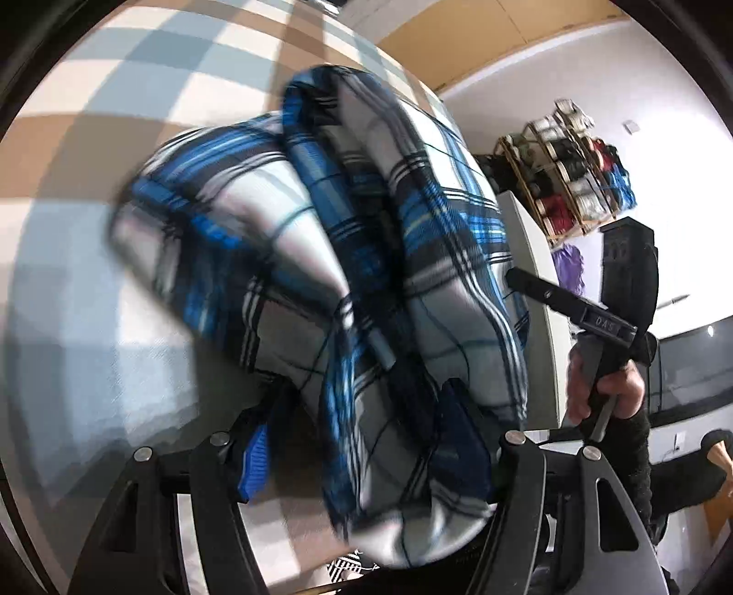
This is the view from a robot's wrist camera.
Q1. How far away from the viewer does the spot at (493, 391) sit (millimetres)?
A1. About 93 millimetres

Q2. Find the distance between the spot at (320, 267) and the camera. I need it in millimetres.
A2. About 85 millimetres

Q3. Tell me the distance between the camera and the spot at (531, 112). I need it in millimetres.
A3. About 1273 millimetres

